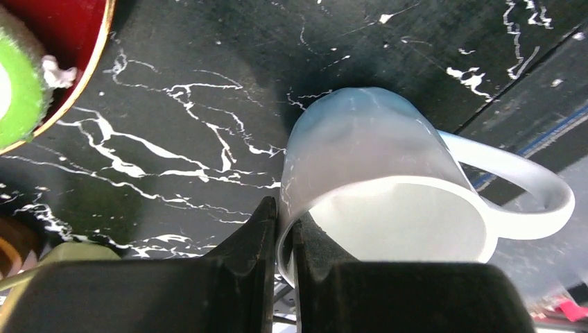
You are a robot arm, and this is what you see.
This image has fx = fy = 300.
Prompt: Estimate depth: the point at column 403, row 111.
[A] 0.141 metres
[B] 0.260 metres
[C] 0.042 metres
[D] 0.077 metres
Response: [A] 0.141 metres

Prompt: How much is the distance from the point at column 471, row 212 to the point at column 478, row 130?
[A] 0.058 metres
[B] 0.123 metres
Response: [B] 0.123 metres

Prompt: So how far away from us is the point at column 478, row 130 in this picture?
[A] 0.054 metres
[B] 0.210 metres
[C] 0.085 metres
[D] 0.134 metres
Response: [B] 0.210 metres

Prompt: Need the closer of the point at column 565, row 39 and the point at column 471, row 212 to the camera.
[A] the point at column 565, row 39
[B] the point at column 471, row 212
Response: [B] the point at column 471, row 212

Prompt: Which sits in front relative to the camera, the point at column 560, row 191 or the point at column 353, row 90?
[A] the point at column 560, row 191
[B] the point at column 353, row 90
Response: [A] the point at column 560, row 191

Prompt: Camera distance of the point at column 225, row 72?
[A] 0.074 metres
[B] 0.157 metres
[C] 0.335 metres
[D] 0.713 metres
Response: [B] 0.157 metres

